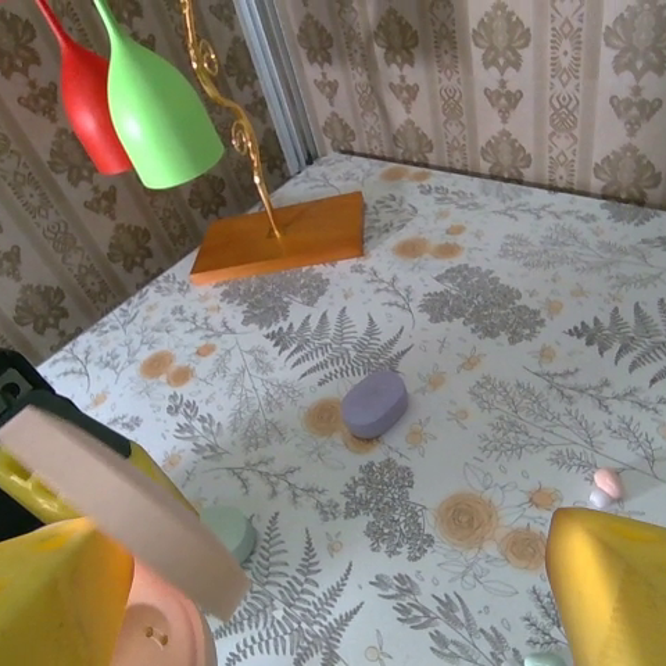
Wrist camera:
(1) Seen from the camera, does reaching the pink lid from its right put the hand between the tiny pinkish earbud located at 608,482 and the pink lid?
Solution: Yes
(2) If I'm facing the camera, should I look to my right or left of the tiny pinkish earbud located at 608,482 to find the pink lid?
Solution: Right
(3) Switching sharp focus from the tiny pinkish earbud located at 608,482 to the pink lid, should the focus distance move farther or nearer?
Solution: Nearer
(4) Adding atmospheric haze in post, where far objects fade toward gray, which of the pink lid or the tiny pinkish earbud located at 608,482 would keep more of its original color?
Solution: The pink lid
